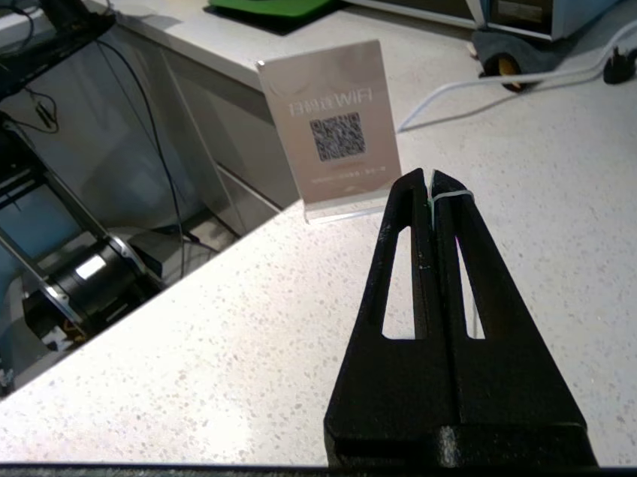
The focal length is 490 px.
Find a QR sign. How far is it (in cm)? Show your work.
Pixel: (333, 129)
Edges: (314, 141), (363, 132)
Size in pixels = sqrt((363 - 314)^2 + (141 - 132)^2) = 50 px
Physical size: about 4.2 cm
Depth = focal length * physical size / size in pixels = 490 * 4.2 / 50 = 41.2 cm
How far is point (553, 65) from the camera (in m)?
0.59
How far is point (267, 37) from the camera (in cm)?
80.4
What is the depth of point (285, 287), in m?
0.39
